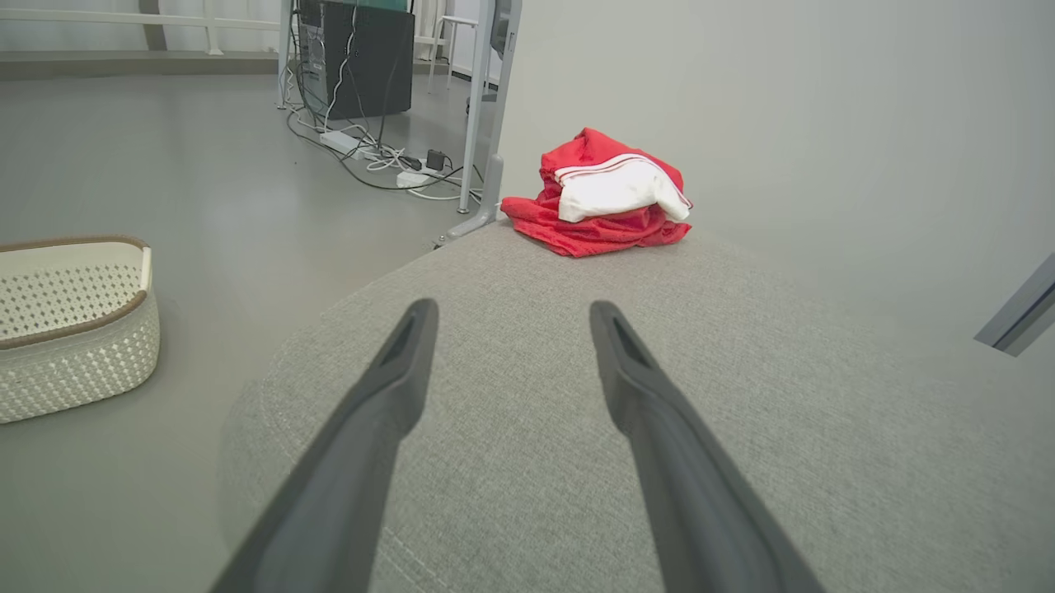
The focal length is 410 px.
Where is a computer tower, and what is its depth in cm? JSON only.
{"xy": [372, 91], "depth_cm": 175.1}
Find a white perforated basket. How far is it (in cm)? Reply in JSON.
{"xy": [78, 307], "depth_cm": 62.0}
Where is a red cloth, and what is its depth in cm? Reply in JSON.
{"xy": [606, 233], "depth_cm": 37.3}
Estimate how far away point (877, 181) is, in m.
0.623
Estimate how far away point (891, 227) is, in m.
0.632
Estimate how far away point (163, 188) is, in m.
1.120
